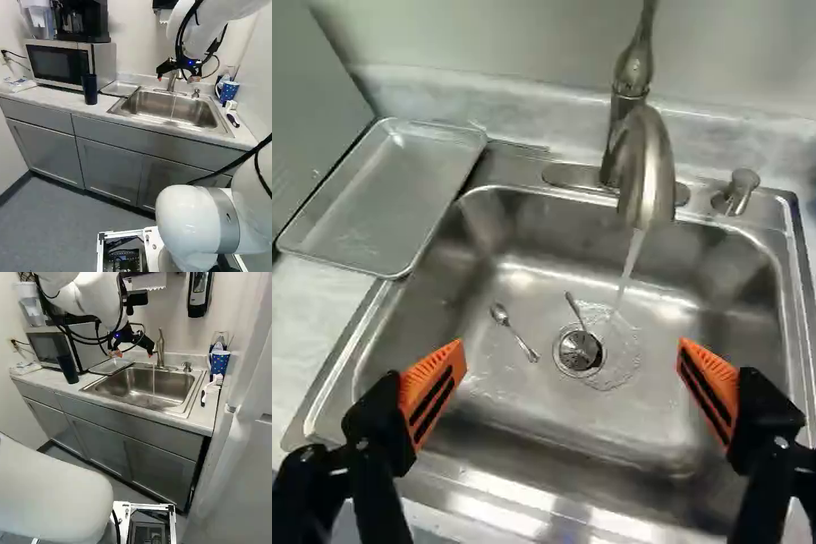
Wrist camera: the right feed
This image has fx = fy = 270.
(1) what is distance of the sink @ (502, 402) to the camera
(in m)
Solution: 0.529 meters
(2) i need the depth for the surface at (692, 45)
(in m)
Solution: 0.367 meters
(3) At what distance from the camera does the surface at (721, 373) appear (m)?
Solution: 0.128 meters
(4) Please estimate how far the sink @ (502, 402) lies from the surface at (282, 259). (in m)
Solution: 0.442 meters
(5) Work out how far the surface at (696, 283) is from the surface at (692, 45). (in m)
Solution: 0.391 meters
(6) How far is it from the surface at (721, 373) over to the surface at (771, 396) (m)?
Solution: 0.024 meters
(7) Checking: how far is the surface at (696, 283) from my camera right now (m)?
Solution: 0.528 meters
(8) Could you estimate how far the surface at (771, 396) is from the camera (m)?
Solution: 0.106 meters
